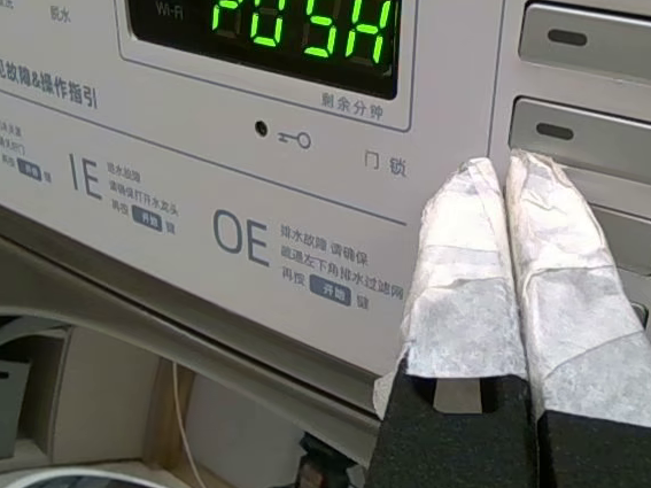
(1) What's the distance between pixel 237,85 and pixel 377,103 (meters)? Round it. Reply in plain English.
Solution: The actual distance between pixel 237,85 and pixel 377,103 is close to 0.04 m.
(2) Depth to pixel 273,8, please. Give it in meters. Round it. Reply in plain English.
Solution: The depth of pixel 273,8 is 0.16 m.
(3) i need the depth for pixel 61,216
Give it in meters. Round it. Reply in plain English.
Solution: The estimated depth of pixel 61,216 from the camera is 0.24 m.
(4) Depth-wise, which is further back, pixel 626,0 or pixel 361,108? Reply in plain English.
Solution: Between pixel 626,0 and pixel 361,108, the one lying at greater depth is pixel 361,108.
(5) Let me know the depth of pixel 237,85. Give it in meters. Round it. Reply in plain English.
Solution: The z-distance from the camera to pixel 237,85 is 0.18 m.
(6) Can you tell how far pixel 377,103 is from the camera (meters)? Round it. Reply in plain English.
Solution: Seen from the camera, pixel 377,103 lies at a depth of 0.15 m.
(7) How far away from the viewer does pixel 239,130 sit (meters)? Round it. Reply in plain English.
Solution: Pixel 239,130 lies at roughly 0.18 m from the camera.
